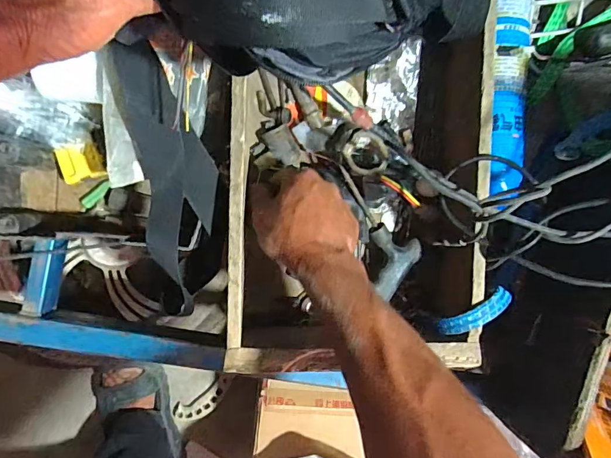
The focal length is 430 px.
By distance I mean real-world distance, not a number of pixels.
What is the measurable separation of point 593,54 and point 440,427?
0.451 m

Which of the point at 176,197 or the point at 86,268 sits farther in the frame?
the point at 86,268

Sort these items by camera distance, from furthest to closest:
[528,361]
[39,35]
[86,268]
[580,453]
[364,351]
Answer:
1. [86,268]
2. [528,361]
3. [580,453]
4. [364,351]
5. [39,35]

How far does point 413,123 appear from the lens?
1.545 ft

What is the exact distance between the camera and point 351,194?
1.438 feet

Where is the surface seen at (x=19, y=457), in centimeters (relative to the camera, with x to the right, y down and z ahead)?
(-55.1, 44.1, 86.0)

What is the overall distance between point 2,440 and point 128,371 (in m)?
0.311

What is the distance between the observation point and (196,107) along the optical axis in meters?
0.401

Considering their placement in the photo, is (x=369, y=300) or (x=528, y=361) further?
(x=528, y=361)

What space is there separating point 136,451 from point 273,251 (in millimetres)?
605

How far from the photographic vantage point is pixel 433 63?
457mm

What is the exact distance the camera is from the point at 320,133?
0.455m

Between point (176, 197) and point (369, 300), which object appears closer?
point (369, 300)

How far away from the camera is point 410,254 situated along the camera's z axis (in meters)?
0.449

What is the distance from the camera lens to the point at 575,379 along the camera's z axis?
38.8cm

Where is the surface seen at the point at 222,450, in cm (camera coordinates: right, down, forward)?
(-17.0, 45.7, 90.2)

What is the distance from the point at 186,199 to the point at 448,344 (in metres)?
0.275

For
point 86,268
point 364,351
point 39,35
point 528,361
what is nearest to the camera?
point 39,35

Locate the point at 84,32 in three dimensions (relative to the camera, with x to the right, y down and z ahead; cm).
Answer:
(-12.4, -11.0, 25.1)

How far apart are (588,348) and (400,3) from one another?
33.8 centimetres

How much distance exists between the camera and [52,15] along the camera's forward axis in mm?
236

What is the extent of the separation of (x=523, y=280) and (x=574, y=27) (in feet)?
0.981

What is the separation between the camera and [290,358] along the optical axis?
0.381m
